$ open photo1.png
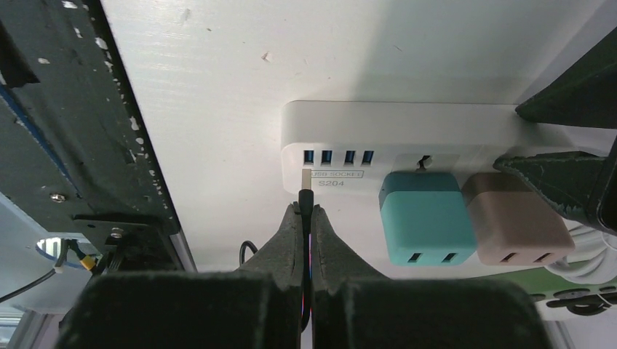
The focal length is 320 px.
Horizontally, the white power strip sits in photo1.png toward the right.
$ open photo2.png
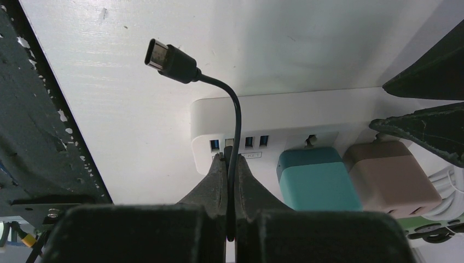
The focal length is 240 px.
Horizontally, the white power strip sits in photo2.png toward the right.
